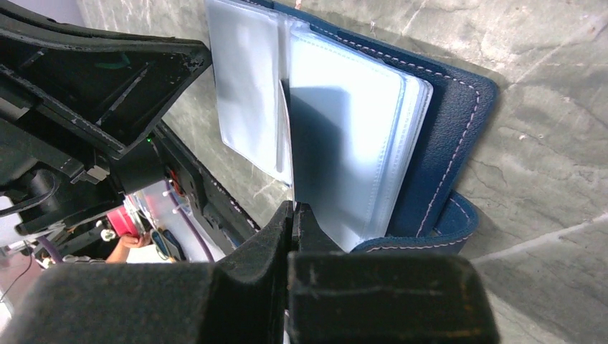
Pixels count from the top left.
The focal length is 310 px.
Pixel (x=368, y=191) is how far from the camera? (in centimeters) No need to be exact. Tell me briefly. Somewhere near 13 cm.
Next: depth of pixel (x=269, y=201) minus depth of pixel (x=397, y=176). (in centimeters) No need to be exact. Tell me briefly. The gap is 12 cm.
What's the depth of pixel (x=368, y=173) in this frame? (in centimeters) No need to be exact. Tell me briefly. Roughly 13 cm.
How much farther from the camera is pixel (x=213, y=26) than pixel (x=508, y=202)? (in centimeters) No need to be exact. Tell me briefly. By about 7 cm.
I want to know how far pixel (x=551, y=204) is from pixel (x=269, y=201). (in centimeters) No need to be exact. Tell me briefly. Roughly 18 cm in a straight line.
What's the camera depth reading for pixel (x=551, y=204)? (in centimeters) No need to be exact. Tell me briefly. The camera is 9 cm from pixel (x=551, y=204).
